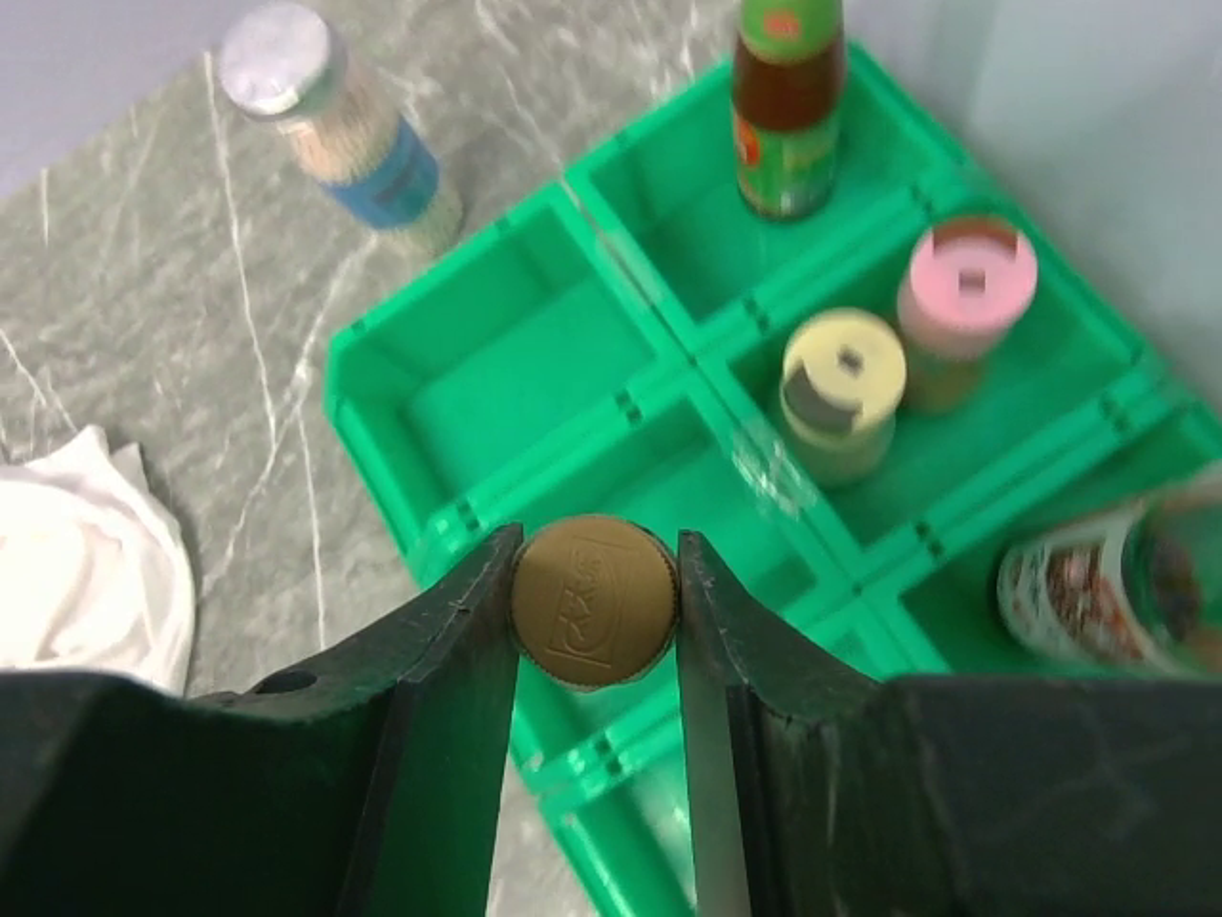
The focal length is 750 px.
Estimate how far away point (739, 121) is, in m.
0.355
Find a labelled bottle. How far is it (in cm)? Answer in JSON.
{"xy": [791, 65], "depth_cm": 30.6}
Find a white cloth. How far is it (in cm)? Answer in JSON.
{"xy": [96, 568], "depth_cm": 44.8}
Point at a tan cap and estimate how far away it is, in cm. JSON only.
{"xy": [596, 581], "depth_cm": 12.7}
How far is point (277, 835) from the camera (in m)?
0.054
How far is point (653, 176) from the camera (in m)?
0.397
